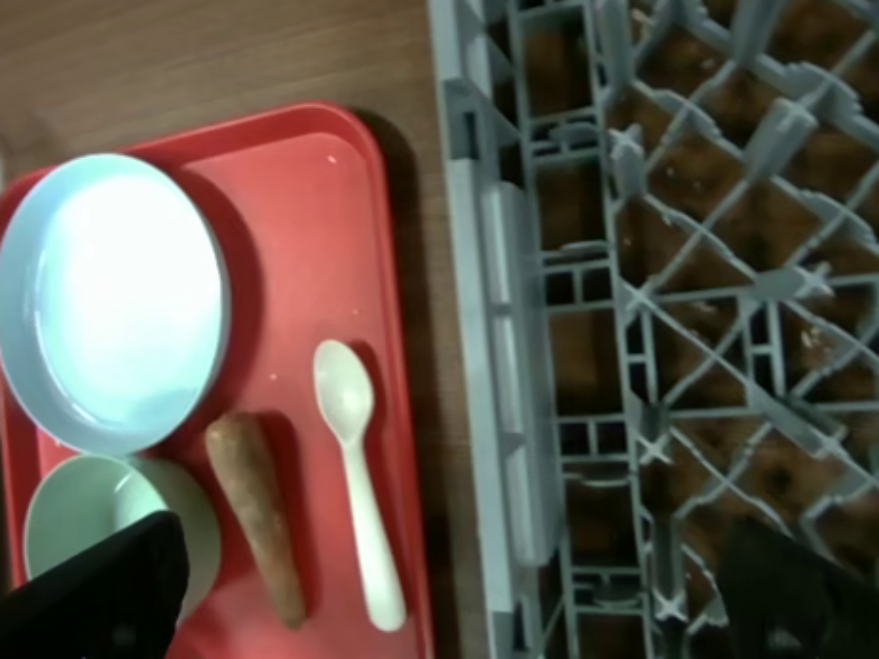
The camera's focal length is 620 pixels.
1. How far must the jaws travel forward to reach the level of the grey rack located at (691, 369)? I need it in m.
0.170 m
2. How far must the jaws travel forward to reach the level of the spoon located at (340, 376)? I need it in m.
0.218 m
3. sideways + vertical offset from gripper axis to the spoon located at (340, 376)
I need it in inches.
2.4 in left and 3.8 in down
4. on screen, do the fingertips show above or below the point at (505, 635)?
above
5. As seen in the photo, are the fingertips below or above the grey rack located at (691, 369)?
below
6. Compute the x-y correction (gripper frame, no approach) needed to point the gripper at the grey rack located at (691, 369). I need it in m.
0.107 m right and 0.065 m down
